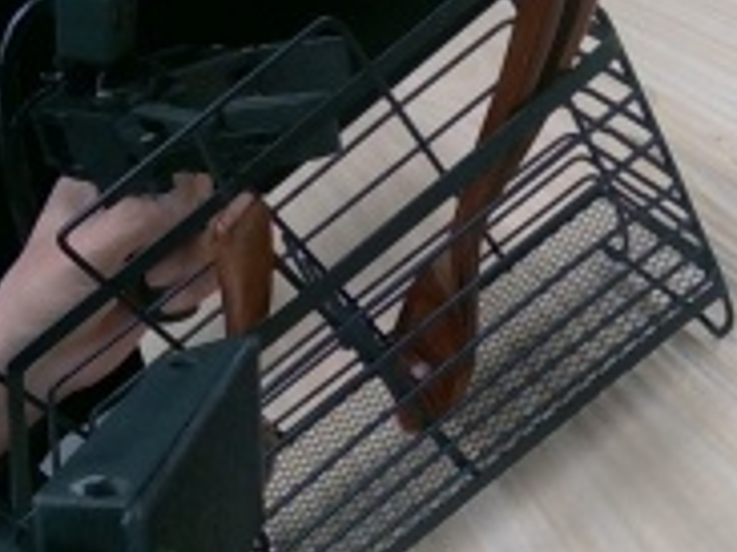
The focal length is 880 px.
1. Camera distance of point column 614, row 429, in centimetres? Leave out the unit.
30.1
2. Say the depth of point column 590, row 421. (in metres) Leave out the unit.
0.309
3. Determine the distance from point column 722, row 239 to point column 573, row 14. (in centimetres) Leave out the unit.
15.5
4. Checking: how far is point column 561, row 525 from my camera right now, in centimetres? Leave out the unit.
28.8
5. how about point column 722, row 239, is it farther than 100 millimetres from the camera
Yes
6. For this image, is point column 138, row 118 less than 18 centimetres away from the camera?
No
